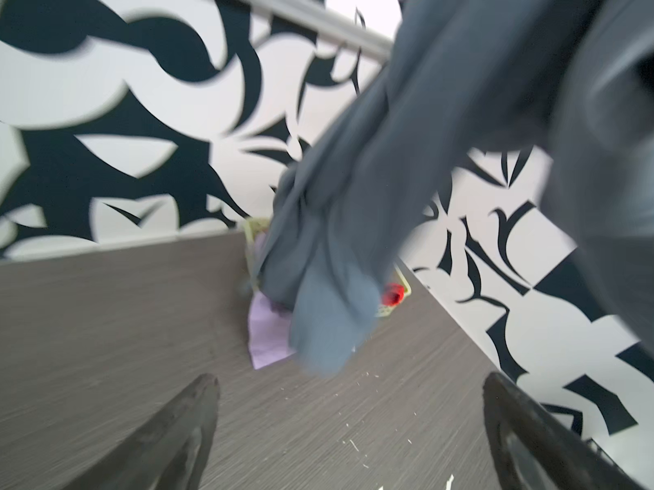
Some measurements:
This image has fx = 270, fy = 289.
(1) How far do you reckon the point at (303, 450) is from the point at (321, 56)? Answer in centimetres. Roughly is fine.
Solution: 61 cm
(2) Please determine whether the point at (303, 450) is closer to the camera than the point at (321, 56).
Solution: Yes
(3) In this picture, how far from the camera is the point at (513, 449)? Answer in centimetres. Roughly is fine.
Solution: 8 cm
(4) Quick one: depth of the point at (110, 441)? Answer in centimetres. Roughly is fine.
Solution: 33 cm
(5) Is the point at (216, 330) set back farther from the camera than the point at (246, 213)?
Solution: No
